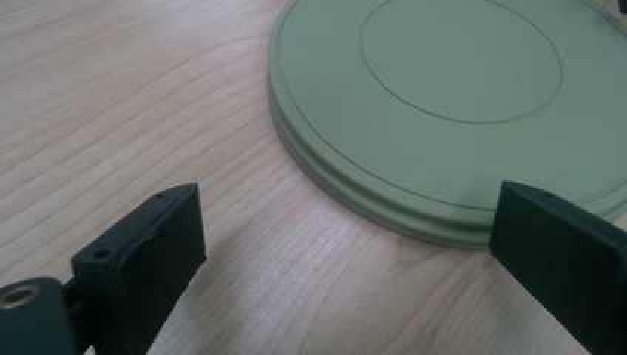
Which is closest to the camera between the plate located at (x=457, y=104) and the spot at (x=488, y=40)?

the plate located at (x=457, y=104)

camera to the spot at (x=436, y=258) distance pls
A rough figure will do.

11 cm

How much distance lies between the plate located at (x=457, y=104) and the spot at (x=243, y=101), point to point? A rough figure will do.

9 cm

whats closer to the camera the spot at (x=243, y=101) or the spot at (x=55, y=240)

the spot at (x=55, y=240)

Report the depth value at the spot at (x=280, y=117). A rough figure will do.

12 cm

